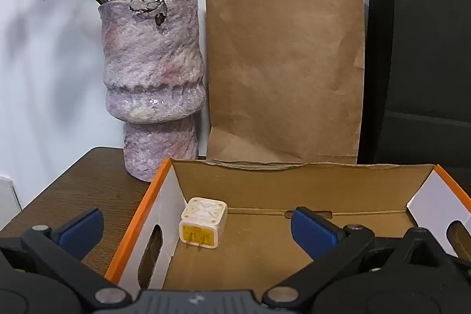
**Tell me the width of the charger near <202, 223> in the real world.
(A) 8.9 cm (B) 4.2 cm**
(B) 4.2 cm

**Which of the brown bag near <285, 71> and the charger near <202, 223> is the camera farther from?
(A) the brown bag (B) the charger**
(A) the brown bag

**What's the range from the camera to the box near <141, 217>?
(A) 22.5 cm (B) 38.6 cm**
(A) 22.5 cm

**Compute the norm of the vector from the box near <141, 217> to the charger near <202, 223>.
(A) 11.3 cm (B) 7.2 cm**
(B) 7.2 cm

